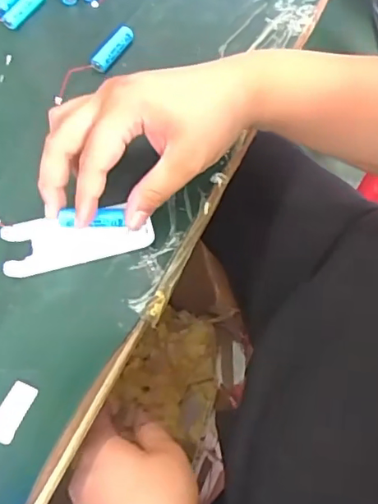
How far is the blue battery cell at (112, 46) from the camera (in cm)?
46.9
